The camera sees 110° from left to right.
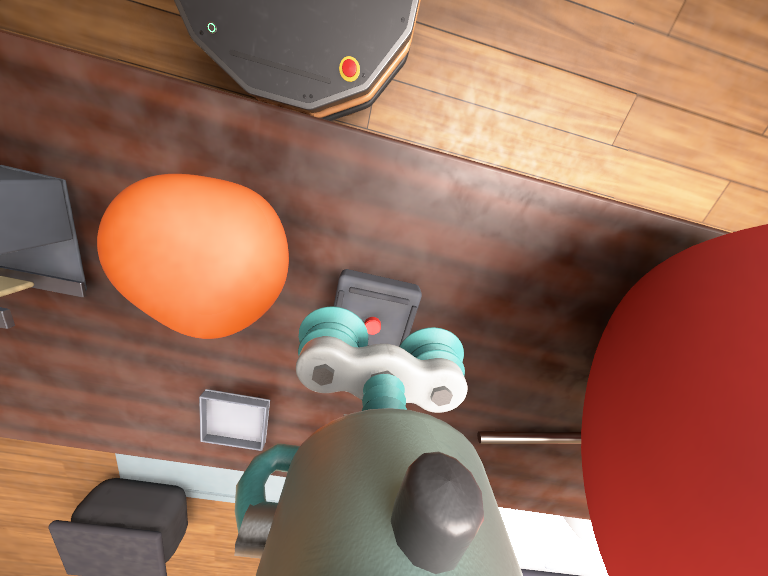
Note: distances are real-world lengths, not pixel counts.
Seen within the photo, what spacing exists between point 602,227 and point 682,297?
14.4 centimetres

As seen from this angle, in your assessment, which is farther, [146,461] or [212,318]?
[146,461]

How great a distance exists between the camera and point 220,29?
593 millimetres

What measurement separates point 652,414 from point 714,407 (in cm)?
2.9

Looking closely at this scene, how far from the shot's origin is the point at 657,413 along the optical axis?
0.152 metres

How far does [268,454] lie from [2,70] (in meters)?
0.410

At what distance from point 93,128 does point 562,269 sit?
0.492m

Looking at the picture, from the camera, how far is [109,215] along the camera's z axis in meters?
0.163

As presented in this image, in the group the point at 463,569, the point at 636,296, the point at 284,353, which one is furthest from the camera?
the point at 284,353

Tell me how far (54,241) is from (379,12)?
0.711 metres

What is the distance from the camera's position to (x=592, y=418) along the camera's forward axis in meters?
0.212

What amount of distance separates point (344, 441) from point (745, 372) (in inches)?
7.60

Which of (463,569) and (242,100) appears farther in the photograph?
(242,100)

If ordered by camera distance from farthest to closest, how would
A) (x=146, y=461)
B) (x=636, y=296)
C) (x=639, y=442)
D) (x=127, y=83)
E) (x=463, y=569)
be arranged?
(x=146, y=461) → (x=127, y=83) → (x=636, y=296) → (x=639, y=442) → (x=463, y=569)

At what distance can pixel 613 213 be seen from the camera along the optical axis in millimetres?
285

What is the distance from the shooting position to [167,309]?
0.176 metres

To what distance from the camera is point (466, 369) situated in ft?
1.187

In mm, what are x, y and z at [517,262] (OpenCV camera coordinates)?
(151, -29, 304)

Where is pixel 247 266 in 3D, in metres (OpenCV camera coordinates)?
(-0.094, -0.015, 0.186)

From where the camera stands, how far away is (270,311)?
32.5cm

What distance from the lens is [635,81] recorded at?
0.849 m

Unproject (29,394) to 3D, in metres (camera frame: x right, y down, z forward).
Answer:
(-0.486, 0.146, 0.370)

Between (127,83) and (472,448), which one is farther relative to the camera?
(127,83)
